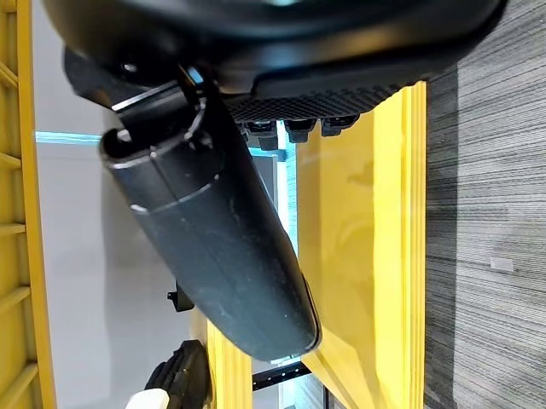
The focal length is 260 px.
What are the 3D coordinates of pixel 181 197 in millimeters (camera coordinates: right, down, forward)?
(-20, -3, 55)

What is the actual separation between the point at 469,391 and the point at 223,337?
0.56 meters

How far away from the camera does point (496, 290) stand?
498 millimetres

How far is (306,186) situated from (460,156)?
1.329 feet

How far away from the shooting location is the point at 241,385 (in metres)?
0.35

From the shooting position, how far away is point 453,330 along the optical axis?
1.880 ft

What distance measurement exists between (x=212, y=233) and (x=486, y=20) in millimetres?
69

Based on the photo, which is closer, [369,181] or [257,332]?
[257,332]

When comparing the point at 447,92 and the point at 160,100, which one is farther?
the point at 447,92

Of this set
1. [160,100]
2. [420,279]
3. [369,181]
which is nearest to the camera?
[160,100]

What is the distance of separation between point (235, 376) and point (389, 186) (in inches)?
16.86

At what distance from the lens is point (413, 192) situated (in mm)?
481

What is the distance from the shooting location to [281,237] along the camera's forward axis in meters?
0.07

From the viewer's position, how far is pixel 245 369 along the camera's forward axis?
35.4 centimetres

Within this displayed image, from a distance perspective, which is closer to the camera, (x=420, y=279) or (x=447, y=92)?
(x=420, y=279)

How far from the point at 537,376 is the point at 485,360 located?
86mm

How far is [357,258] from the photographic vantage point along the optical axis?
1.940 ft

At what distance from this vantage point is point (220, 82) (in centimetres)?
5.6

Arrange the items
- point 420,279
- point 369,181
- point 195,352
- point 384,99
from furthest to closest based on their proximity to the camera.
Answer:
point 369,181 → point 420,279 → point 195,352 → point 384,99

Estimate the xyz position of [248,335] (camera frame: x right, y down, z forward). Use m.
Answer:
(-0.008, 0.040, 0.083)

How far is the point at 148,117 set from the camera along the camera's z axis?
2.06 inches

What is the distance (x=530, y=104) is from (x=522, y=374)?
19.10 inches

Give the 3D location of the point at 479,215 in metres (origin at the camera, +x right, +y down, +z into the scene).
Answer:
(0.424, 0.005, 0.528)
